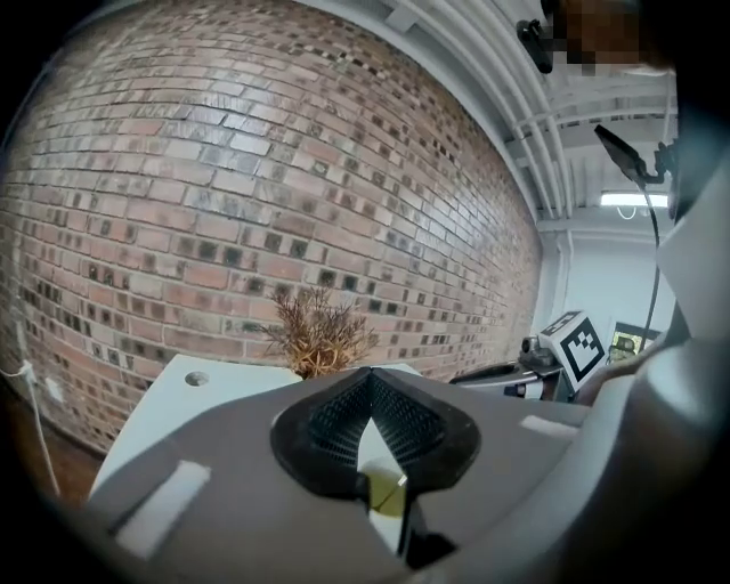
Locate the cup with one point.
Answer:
(387,500)

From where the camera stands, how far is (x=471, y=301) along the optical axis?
0.919 meters

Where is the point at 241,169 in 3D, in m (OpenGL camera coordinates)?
(-0.325, 0.307, -0.329)

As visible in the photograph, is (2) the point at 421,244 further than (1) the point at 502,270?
No

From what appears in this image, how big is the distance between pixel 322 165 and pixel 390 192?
0.247 metres

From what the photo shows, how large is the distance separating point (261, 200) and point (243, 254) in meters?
0.148

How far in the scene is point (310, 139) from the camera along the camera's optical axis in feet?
1.304

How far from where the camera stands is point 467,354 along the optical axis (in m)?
0.995

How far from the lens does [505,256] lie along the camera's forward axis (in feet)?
3.732

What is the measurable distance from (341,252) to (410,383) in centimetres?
46.2

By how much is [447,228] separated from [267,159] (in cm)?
74.0

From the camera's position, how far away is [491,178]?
36.49 inches

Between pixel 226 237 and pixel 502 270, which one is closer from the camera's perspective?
pixel 226 237

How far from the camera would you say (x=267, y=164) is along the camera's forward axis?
35.9 cm

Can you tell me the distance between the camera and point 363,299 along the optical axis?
562mm

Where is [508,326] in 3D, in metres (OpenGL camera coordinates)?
(1.378, -0.375, -1.390)

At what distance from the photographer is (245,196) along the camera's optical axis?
0.351 metres

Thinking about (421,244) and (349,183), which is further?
(421,244)
